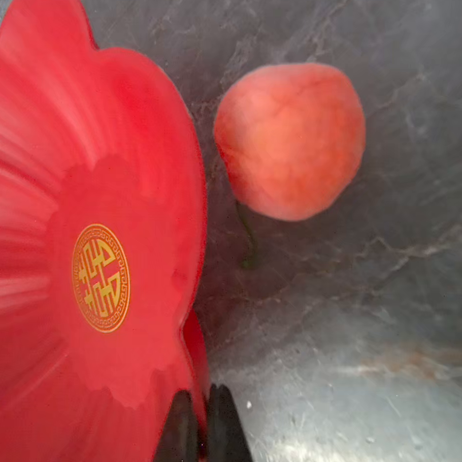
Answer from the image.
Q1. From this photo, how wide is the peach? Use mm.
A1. 39 millimetres

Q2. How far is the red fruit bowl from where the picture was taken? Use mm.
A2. 207 millimetres

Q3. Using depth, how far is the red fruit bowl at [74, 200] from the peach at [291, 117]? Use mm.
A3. 160 millimetres

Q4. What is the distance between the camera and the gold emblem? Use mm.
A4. 192 millimetres

